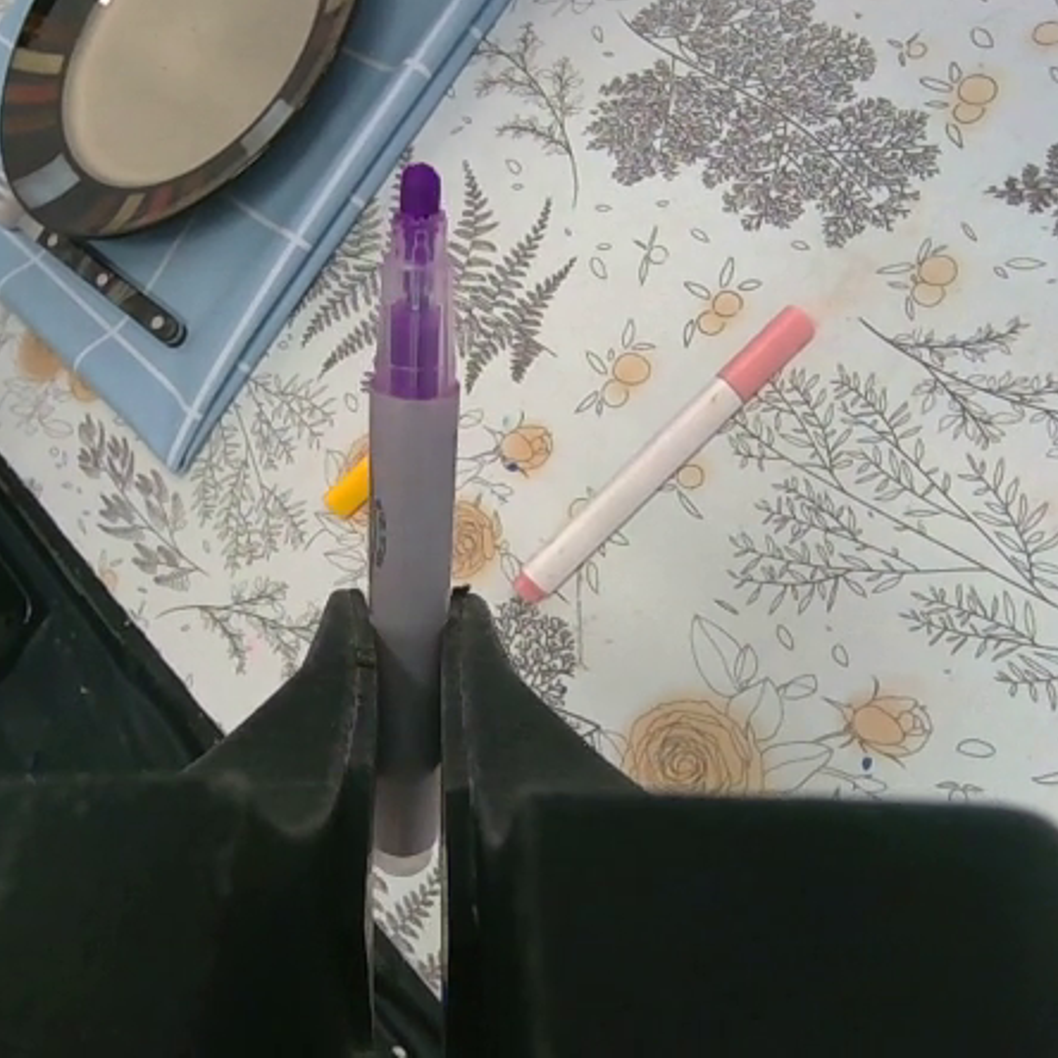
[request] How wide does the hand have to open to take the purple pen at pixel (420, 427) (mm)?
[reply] 11
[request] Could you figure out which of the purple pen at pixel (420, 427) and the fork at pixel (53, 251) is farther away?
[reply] fork
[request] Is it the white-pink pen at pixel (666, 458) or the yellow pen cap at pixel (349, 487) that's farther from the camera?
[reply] yellow pen cap
